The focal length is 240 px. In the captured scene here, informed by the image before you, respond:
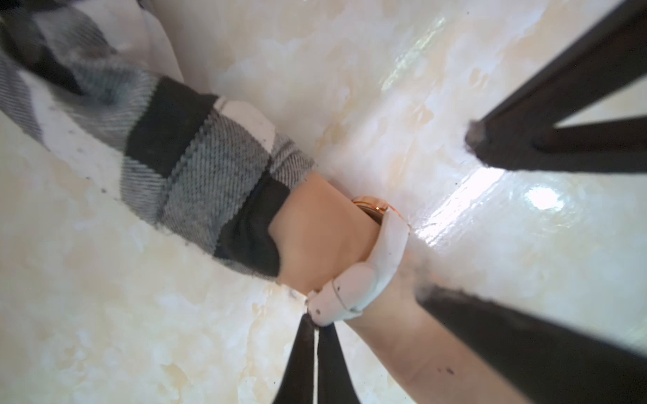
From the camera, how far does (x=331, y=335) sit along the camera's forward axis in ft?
0.27

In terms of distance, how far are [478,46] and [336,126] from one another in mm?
73

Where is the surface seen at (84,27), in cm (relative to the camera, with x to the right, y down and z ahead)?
(-8.2, -5.6, 7.6)

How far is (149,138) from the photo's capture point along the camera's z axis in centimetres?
7.5

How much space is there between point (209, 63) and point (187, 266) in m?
0.11

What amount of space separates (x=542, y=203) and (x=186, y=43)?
0.19m

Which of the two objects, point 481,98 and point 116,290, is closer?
point 481,98

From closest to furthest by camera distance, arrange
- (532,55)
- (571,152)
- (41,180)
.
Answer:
(571,152), (532,55), (41,180)

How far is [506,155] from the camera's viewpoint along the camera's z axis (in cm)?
7.6

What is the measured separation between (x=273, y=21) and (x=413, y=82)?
72 millimetres

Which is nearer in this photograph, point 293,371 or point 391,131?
point 293,371

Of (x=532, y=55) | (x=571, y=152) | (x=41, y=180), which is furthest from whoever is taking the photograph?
(x=41, y=180)

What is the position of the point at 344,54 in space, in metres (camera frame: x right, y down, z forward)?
(0.010, -0.066, 0.111)

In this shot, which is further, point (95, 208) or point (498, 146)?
point (95, 208)

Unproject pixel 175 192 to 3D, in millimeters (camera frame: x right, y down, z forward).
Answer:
(-51, -3, 80)

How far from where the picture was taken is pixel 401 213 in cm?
12.7

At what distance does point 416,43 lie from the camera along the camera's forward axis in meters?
0.11

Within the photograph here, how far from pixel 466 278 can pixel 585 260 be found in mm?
61

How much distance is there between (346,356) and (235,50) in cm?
17.3

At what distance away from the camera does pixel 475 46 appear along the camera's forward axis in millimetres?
109

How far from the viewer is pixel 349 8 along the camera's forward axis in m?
0.11

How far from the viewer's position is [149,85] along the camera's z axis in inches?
2.91

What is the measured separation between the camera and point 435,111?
116 mm
